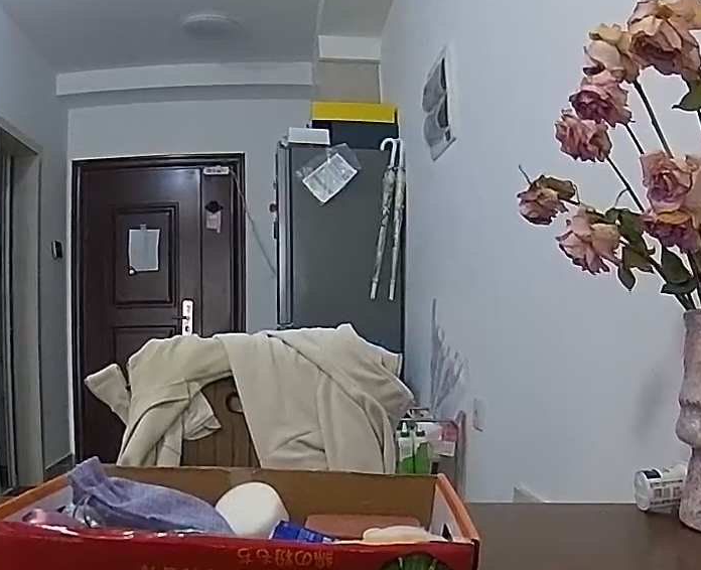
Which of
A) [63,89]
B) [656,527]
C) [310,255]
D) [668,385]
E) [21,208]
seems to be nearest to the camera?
[656,527]

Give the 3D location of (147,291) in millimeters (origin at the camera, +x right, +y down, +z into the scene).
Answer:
(-1347, 24, 4913)

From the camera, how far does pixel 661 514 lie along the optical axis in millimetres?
802

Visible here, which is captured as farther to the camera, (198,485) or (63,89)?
(63,89)

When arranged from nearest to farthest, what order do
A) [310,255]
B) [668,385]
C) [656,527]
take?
[656,527], [668,385], [310,255]

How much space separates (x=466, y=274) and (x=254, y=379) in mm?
1106

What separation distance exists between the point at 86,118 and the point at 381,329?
283.4cm

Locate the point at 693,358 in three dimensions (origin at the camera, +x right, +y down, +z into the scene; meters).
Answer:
(0.379, 0.059, 0.764)

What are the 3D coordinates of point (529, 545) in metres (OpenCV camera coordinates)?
(0.176, 0.237, 0.670)

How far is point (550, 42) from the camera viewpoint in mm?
1535

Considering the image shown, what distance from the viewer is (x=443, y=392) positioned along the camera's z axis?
8.319 feet

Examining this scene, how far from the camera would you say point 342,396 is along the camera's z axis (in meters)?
1.33

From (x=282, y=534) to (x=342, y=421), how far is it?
781 millimetres

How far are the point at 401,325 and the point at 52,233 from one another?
245.1 cm

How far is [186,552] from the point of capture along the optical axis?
0.42 meters

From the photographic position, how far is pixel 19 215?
4.14 metres

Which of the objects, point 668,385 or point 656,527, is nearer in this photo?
point 656,527

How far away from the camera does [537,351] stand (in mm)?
1644

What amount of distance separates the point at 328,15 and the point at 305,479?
349.9 centimetres

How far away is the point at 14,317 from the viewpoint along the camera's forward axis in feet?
13.27

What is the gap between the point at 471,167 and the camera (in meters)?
2.23

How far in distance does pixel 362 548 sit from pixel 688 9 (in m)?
0.53

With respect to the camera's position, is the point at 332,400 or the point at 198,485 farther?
the point at 332,400
